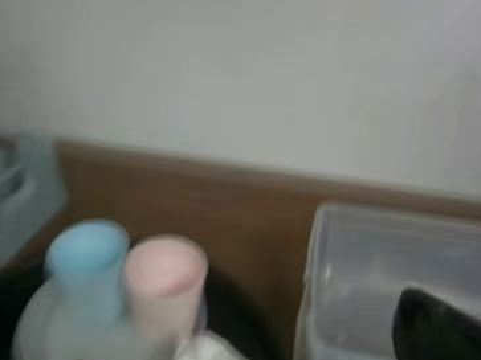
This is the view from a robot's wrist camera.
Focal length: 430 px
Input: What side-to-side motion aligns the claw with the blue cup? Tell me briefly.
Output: 10.6cm to the left, roughly.
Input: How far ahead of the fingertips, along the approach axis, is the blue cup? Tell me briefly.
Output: Still 30.0cm.
